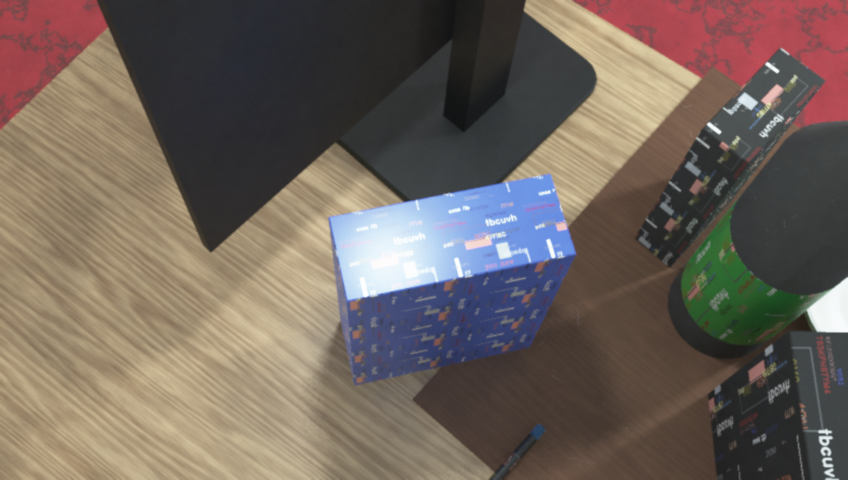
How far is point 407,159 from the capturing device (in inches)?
32.98

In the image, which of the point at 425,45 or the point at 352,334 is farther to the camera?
the point at 425,45

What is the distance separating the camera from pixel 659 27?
1.768m

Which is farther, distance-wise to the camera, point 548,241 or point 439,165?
point 439,165

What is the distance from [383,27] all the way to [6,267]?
38.7 centimetres

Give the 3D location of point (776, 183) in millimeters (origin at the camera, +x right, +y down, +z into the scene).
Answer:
(214, -34, 586)

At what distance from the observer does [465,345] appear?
2.401ft

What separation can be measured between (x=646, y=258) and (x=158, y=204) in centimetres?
41.7

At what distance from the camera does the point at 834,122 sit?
581 mm

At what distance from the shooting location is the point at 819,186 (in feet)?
1.841

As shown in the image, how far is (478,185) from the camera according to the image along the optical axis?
83.1 centimetres

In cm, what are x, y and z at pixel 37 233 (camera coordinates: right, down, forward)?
(-32.3, -0.5, 80.7)

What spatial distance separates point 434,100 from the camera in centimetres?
86.2

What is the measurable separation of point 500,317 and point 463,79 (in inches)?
8.26

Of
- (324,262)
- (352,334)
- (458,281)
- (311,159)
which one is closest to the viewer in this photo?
(458,281)

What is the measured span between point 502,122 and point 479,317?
0.244 m

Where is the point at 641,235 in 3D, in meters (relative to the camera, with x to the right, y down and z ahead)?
(0.183, -0.004, 0.812)

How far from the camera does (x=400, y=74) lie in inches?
28.38

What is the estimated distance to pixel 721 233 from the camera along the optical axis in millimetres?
679

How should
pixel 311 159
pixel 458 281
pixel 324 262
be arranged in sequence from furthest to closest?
pixel 324 262 > pixel 311 159 > pixel 458 281

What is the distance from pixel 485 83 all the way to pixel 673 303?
0.781 feet

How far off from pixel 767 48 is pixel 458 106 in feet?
3.731

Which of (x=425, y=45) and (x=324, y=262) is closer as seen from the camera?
(x=425, y=45)
